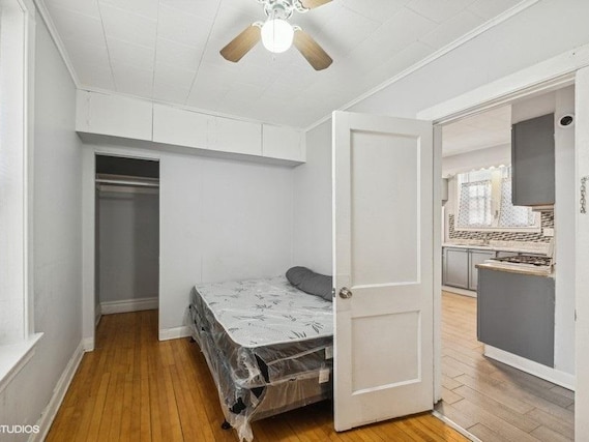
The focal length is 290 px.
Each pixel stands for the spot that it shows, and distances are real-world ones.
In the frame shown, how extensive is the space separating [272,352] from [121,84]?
2727 mm

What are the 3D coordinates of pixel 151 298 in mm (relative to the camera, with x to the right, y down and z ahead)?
(-2281, 1235, 4467)

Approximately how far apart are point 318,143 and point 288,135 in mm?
445

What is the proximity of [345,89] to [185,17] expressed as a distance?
1554 millimetres

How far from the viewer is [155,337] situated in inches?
131

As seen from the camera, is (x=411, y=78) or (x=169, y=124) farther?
(x=169, y=124)

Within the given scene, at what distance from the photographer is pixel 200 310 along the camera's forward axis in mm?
2899

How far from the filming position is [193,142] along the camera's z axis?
125 inches

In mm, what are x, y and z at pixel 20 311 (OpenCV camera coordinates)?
(-1410, 462, 1409)

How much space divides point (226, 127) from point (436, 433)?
3.36 m

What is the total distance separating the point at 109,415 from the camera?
1936 mm

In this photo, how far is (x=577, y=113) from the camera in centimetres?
149

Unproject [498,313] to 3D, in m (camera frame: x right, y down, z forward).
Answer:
(2.03, 0.92, 2.97)

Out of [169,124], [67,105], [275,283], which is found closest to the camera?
[67,105]

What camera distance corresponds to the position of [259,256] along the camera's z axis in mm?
3917

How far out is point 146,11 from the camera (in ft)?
5.70

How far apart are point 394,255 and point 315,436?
1290 millimetres

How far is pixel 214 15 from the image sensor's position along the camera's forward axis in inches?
69.8

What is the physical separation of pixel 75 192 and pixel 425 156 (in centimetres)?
306

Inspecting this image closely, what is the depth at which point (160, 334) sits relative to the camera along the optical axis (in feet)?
10.7

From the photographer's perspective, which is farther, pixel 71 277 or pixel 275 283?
pixel 275 283

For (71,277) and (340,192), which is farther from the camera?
(71,277)

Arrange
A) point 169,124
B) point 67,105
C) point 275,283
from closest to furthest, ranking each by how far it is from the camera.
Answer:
point 67,105, point 169,124, point 275,283
